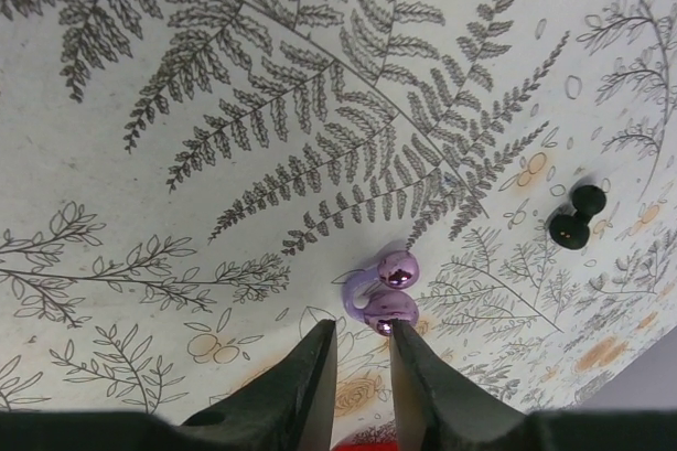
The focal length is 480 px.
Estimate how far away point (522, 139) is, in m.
0.153
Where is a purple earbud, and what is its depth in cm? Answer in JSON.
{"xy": [390, 305], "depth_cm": 15.9}
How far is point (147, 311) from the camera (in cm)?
12.3
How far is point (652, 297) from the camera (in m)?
0.342
